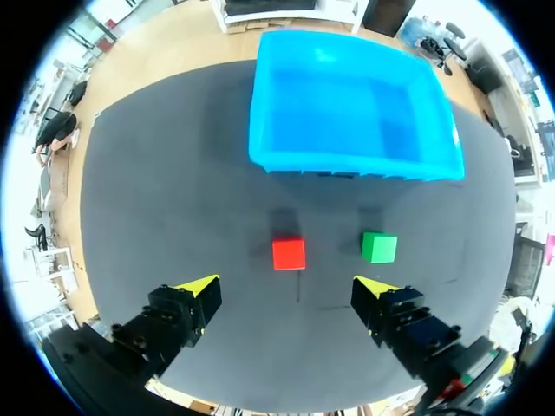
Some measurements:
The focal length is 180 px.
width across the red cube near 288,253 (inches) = 1.2
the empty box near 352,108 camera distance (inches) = 7.5
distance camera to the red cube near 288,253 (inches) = 6.8
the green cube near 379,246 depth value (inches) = 6.6
